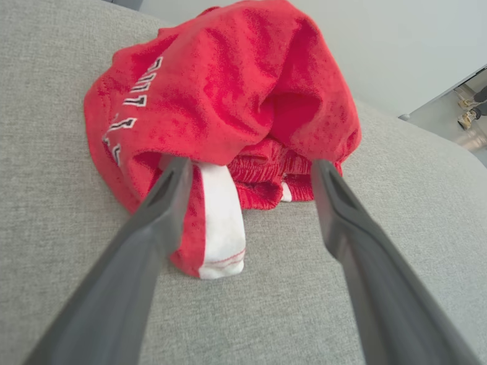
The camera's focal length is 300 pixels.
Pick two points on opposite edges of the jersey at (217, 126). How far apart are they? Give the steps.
True span: about 12.7 cm
Edges: (125, 207), (321, 36)
Span in the image = sqrt((321 - 125)^2 + (207 - 36)^2) = 260 px
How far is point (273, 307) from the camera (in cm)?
16.7
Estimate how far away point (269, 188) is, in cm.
19.6
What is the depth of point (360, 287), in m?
0.069
